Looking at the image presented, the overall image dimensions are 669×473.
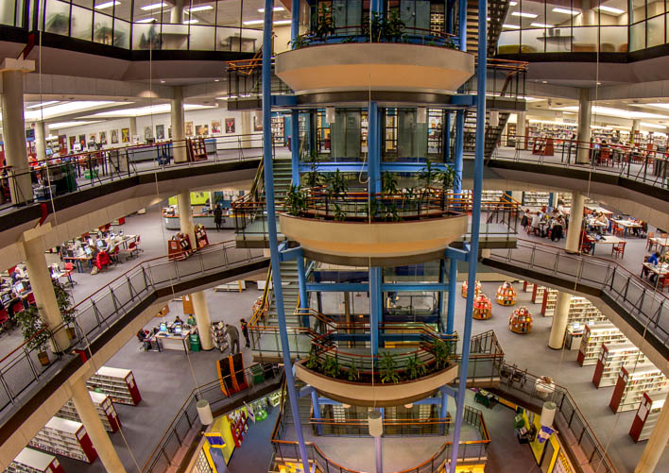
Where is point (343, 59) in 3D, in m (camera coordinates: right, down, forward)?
(0.25, -3.90, 9.74)

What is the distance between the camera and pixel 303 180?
41.4ft

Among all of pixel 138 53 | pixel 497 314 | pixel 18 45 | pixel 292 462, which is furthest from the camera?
pixel 497 314

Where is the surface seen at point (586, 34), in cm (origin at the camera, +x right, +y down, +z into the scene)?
(1045, -836, 1721)

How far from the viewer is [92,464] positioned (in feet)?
52.3

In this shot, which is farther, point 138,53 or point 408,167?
point 138,53

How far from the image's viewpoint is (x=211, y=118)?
4386 cm

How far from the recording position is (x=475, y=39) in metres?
15.2

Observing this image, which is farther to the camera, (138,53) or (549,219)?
(549,219)

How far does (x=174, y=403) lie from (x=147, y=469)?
347 cm

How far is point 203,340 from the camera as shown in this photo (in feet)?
70.0

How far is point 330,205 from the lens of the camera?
454 inches

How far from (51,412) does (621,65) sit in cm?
2245

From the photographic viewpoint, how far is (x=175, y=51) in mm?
18793

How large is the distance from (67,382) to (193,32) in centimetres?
1420

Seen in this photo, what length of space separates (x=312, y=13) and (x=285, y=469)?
616 inches

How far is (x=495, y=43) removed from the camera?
54.4 ft

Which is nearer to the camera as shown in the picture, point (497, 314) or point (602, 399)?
point (602, 399)

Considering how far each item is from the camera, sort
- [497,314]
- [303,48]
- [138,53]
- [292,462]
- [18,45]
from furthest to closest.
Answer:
[497,314]
[138,53]
[292,462]
[18,45]
[303,48]

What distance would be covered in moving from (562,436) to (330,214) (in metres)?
11.6

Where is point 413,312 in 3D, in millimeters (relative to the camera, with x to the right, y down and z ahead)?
(2937, 2769, 15609)

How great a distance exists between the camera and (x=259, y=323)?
50.6ft

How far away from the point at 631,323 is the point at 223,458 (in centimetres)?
1556
